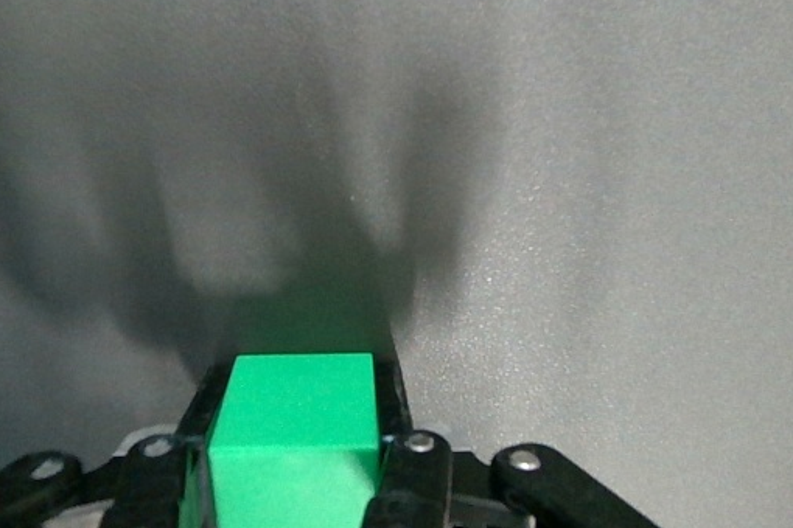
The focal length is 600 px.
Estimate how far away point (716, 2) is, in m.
0.12
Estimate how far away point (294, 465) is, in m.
0.12
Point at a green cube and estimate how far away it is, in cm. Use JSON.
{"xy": [294, 455], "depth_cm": 12.0}
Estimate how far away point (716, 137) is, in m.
0.13
